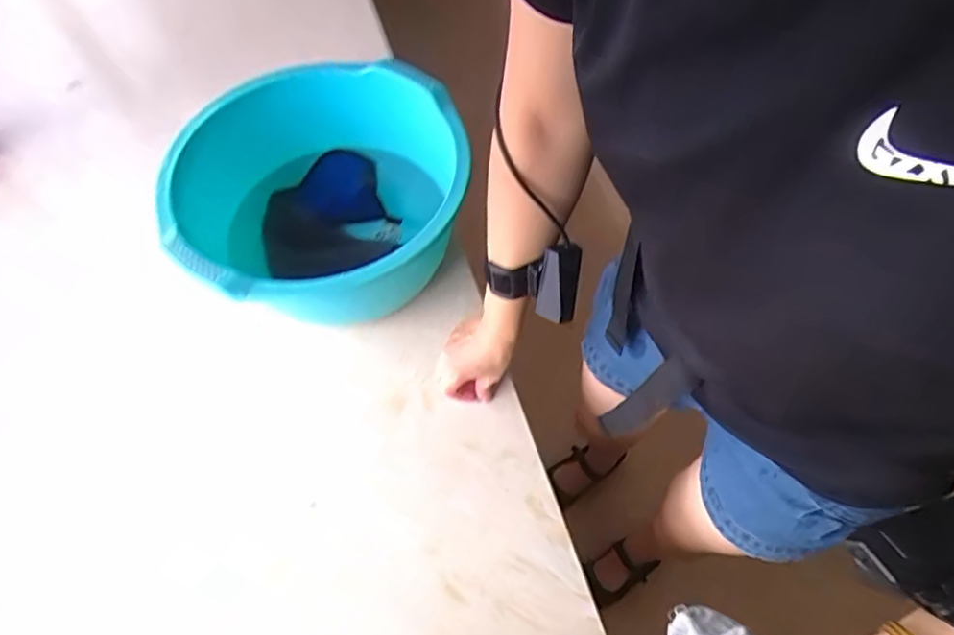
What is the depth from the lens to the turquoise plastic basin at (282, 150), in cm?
71.5
